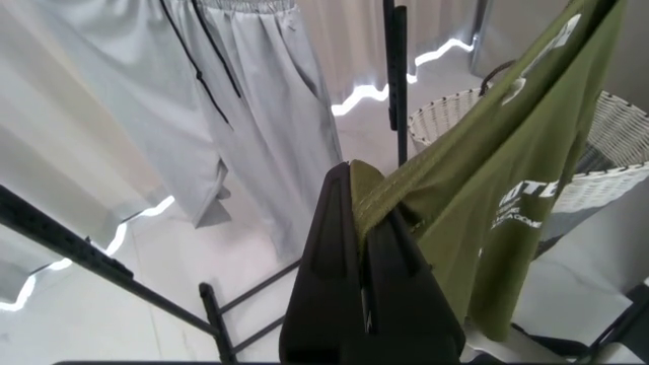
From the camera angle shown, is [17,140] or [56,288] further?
[56,288]

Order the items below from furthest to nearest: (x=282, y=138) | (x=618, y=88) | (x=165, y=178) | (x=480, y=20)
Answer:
(x=480, y=20) → (x=618, y=88) → (x=165, y=178) → (x=282, y=138)

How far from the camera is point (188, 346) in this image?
1002 mm

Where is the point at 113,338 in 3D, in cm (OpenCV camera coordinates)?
(-66.4, 49.4, 105.5)

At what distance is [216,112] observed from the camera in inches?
20.52

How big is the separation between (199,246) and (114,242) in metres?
0.360

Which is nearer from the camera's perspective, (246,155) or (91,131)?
(246,155)

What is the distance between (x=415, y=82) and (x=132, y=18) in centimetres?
137.4

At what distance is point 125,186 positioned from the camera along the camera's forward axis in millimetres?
1232

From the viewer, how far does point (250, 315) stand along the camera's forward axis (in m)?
1.029

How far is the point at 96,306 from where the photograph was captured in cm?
113.0

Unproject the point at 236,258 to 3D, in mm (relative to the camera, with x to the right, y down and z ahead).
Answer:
(-291, 259, 1164)

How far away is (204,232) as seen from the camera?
1.247 m

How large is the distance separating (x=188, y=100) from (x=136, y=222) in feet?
3.274

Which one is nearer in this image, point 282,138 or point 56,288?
point 282,138

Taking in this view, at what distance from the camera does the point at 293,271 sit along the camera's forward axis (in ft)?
3.584

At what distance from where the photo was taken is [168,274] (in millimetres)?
1169

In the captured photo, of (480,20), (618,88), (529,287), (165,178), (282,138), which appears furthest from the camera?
(480,20)

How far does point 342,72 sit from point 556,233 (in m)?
1.003

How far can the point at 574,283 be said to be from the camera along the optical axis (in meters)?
0.910

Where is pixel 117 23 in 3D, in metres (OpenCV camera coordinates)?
(-0.272, -0.217, 0.441)

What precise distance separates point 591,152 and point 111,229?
1.581 meters

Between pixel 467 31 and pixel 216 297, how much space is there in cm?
160.6
